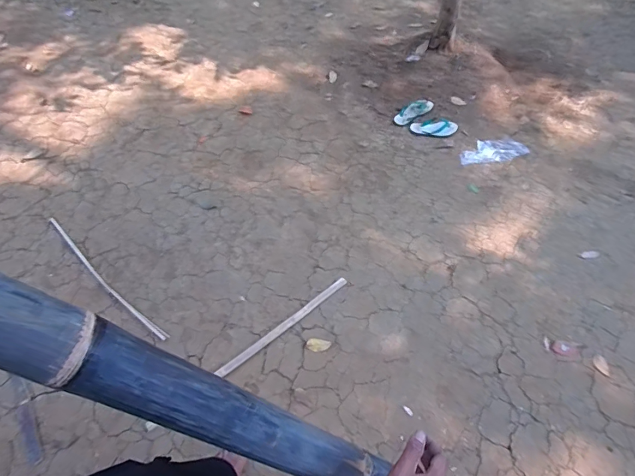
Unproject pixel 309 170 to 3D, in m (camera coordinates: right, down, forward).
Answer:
(-0.043, -0.346, 2.089)

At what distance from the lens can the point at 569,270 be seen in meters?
1.71

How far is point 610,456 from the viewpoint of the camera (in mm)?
1331

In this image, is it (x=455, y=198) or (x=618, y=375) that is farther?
(x=455, y=198)

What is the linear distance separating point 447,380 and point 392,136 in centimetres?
130.0

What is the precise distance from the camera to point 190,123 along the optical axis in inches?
92.45

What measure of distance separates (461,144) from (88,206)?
1916mm

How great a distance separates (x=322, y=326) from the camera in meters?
1.61

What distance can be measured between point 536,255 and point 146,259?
171.6 centimetres

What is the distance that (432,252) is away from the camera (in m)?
1.78

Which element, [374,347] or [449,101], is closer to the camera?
[374,347]

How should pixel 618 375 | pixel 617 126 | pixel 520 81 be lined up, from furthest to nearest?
1. pixel 520 81
2. pixel 617 126
3. pixel 618 375

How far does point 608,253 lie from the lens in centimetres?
174.0

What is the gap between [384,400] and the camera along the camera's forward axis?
1.45m

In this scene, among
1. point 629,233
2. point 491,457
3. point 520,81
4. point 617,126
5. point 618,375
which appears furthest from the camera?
point 520,81

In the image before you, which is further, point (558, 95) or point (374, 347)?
point (558, 95)

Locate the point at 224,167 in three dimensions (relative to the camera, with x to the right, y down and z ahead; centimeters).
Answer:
(-48.3, -36.4, 211.0)

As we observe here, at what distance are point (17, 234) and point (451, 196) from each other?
2.04 meters

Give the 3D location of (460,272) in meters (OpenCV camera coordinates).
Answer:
(0.609, 0.145, 1.728)

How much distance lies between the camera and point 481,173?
6.691 ft

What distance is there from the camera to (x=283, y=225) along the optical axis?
188.5 centimetres

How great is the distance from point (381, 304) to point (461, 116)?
126.3 cm

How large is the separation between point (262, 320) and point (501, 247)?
1076 millimetres
